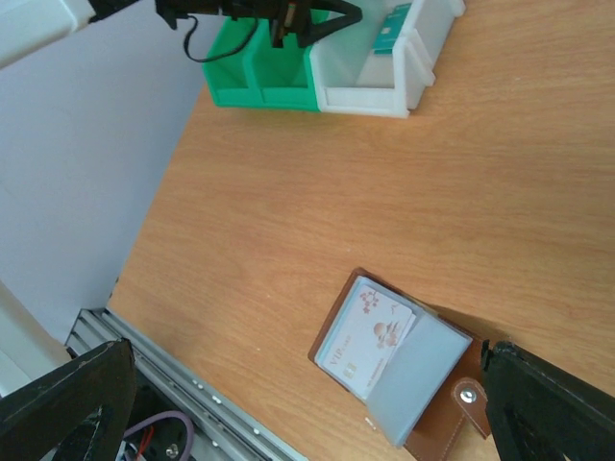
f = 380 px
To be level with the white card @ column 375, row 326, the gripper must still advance 19.5 cm.
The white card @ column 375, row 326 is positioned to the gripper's right.
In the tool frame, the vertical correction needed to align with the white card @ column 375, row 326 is 15.4 cm down.
